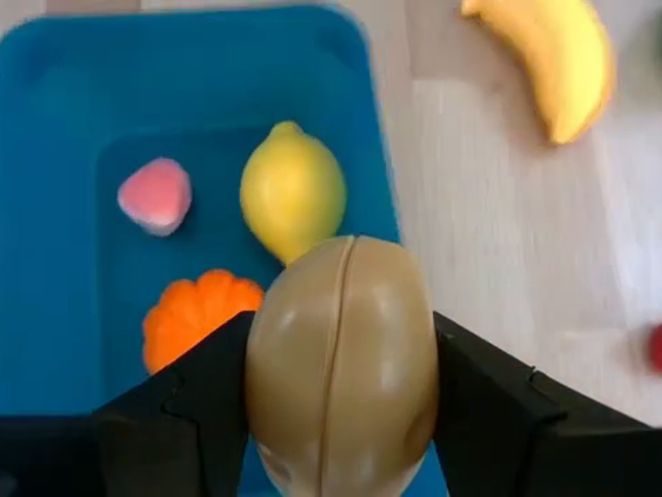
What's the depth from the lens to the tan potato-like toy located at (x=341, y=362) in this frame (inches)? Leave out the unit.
2.9
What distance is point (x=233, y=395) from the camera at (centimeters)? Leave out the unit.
7.2
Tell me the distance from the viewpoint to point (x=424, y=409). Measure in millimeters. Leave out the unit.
80
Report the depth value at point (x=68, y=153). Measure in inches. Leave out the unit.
6.6
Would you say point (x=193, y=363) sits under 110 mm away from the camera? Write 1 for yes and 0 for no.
1
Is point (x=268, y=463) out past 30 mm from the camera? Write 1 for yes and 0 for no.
1
